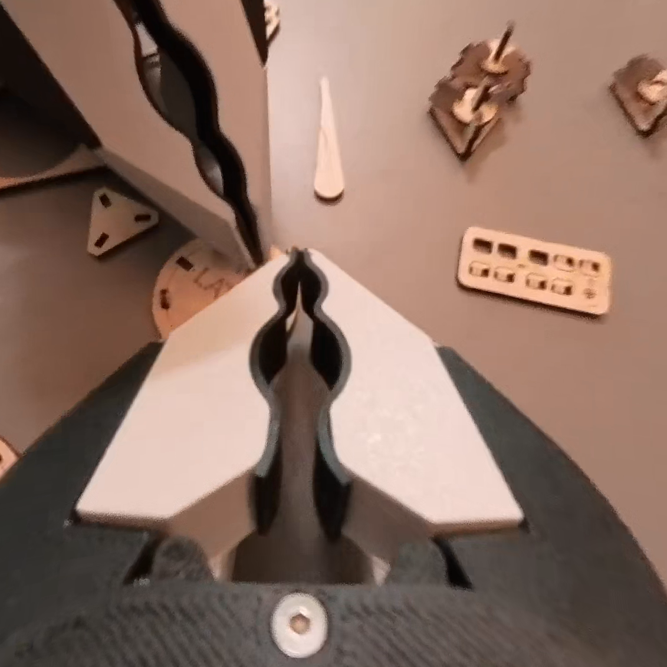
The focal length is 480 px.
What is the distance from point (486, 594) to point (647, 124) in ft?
0.694

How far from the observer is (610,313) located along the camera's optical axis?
0.587ft

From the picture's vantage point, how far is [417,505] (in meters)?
0.069

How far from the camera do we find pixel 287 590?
55 mm

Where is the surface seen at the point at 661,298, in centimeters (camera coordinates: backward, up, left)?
(-18.2, 1.4, -11.9)

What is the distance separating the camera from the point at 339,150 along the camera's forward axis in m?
0.193

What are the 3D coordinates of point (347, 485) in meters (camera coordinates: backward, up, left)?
(-0.072, -0.022, -0.002)

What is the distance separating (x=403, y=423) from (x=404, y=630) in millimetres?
32

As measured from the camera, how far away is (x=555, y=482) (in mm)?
73

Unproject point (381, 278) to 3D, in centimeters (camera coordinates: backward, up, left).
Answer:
(-17.8, 2.2, -1.7)

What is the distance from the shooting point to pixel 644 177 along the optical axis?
0.197m

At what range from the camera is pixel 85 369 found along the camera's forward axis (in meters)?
0.161

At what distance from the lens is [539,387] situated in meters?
0.170

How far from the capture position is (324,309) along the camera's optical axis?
10.6cm
